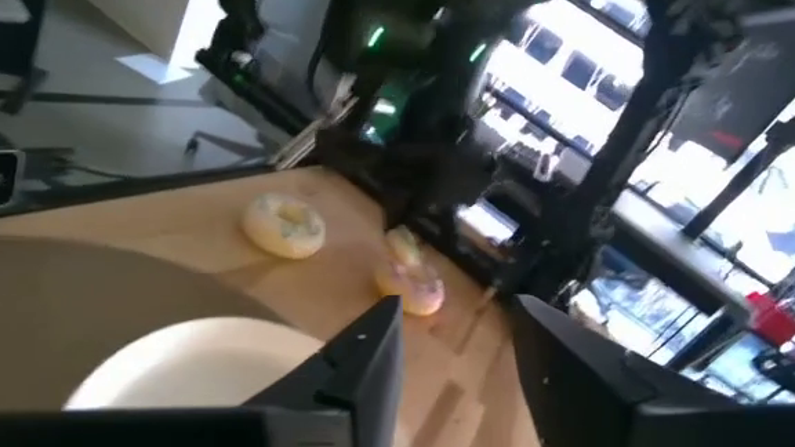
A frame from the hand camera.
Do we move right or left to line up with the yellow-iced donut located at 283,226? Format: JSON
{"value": "left"}
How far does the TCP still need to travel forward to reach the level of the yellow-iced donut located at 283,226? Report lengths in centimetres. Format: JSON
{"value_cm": 30.7}
